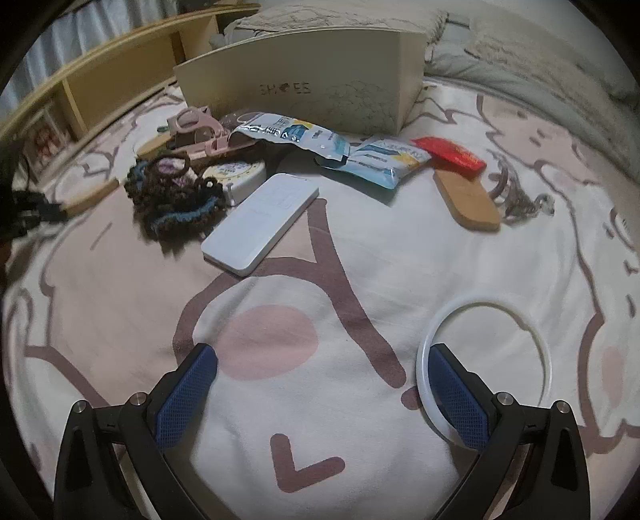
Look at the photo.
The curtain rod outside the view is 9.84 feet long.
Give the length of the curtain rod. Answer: 9.84 feet
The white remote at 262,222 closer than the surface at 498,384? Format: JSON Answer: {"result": false}
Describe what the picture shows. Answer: A gripper with blue pads reaches over a bed with cartoon-patterned bedding, on which lie a white ring, a white rectangular object, hair accessories, small packets and a pale box.
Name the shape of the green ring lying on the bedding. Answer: The ring on the bedding is white, not green, and it is circular.
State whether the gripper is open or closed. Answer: Open
